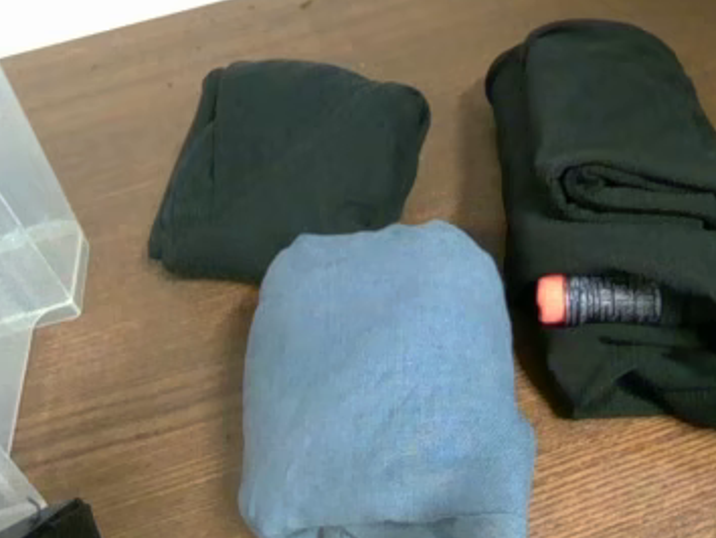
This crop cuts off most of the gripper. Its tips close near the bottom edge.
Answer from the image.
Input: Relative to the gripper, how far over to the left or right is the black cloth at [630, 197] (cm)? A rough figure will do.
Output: right by 8 cm
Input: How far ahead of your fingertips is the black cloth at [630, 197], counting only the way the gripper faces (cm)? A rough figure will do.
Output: 18 cm
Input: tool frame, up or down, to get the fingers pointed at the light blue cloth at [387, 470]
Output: down
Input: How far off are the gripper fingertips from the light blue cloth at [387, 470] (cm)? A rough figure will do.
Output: 9 cm
